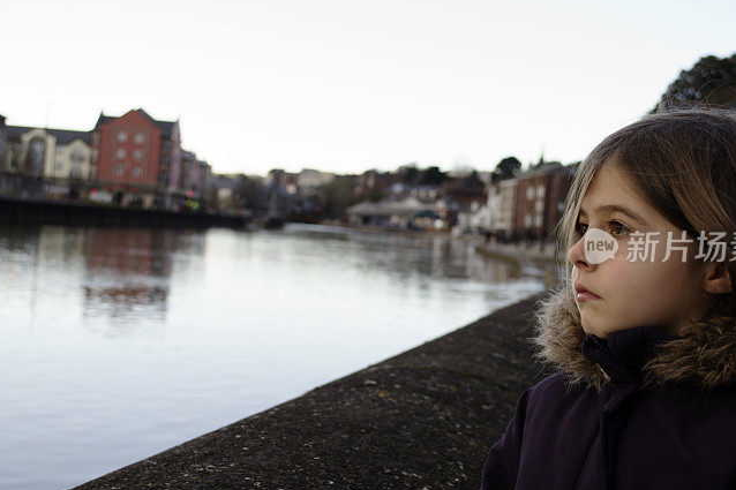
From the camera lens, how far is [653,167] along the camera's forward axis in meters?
1.52

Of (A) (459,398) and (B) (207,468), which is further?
(A) (459,398)

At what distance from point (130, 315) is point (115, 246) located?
781 inches

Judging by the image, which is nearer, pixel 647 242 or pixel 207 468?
pixel 647 242

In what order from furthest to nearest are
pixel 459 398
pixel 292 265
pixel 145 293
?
pixel 292 265
pixel 145 293
pixel 459 398

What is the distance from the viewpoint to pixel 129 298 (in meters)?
13.3

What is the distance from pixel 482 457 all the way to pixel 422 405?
0.66m

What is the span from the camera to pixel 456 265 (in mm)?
32288

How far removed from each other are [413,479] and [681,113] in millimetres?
1781

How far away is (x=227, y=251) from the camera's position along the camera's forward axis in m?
32.4

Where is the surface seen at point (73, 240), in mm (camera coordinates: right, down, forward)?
(-12936, -202, 31785)

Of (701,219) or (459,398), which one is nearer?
(701,219)

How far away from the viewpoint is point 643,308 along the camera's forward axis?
1511 mm

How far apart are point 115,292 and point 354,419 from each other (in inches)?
456

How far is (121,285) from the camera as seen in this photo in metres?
15.3

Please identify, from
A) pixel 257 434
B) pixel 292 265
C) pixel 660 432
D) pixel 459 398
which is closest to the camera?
pixel 660 432

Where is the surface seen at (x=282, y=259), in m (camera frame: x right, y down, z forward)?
(-3.40, 0.59, 28.50)

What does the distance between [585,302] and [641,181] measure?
0.29m

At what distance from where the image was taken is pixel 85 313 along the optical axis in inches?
443

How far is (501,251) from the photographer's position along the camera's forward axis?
4682 cm

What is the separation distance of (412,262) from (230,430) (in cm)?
2930

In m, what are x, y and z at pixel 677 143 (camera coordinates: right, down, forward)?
(0.66, -0.22, 1.52)

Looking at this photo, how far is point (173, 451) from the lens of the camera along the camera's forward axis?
9.59ft
